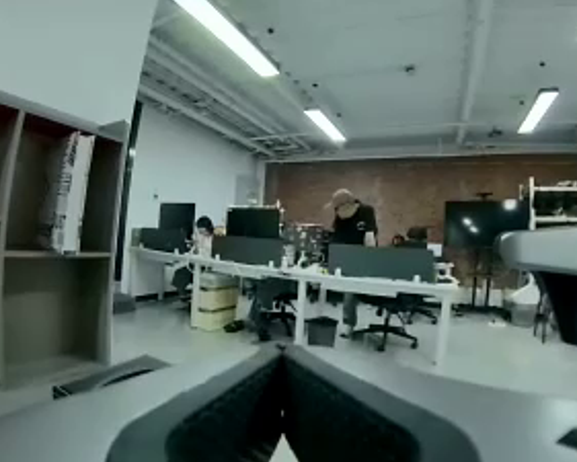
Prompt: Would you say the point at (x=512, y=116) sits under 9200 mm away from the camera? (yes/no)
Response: yes

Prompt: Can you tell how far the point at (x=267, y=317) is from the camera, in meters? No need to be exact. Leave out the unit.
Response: 3.49

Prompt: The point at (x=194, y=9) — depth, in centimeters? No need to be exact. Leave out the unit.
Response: 164

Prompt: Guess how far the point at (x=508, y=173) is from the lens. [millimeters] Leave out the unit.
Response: 4458

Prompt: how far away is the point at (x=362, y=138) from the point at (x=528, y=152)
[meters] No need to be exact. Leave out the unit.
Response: 2.88

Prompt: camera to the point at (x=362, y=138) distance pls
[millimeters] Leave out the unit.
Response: 5236

